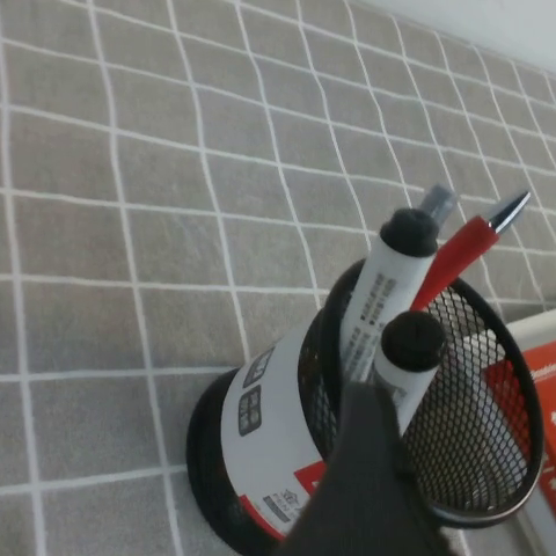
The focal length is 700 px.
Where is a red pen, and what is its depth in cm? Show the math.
Pixel: (456, 256)
Endpoints: (455, 234), (477, 258)
Size in the image = sqrt((477 - 455)^2 + (258 - 234)^2) = 33 px
True size: about 1.1 cm
Depth = focal length * true size / size in the image = 700 * 1.1 / 33 = 23.3 cm
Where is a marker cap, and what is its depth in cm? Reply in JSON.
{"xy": [412, 338], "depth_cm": 16.1}
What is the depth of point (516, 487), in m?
0.223
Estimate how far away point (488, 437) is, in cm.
23.9
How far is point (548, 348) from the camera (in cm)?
39.0
